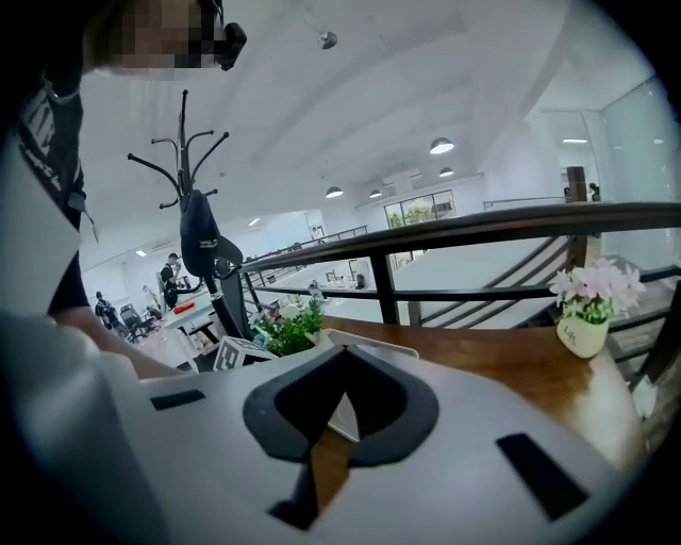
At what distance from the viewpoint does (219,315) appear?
476mm

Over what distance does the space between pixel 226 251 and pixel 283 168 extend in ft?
14.41

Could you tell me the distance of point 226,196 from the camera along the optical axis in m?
3.03

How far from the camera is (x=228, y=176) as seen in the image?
2.86 meters

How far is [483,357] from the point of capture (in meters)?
0.26

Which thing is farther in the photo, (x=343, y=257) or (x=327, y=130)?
(x=327, y=130)

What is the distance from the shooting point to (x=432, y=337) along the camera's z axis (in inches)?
14.78

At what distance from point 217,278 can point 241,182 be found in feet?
12.88

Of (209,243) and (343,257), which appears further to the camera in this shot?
(343,257)

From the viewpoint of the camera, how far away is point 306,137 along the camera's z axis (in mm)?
3060

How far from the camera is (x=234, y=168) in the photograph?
289.4cm

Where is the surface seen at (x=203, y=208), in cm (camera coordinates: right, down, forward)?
(-44.1, -19.0, 39.2)

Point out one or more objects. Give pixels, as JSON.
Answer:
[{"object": "coat rack", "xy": [185, 176]}]

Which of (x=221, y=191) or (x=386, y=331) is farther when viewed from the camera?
(x=221, y=191)

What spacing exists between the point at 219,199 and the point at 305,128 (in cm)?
247.7

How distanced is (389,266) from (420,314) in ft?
5.65

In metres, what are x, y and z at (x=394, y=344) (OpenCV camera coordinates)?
(0.132, 0.201, 0.394)

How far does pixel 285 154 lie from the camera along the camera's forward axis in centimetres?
339.0
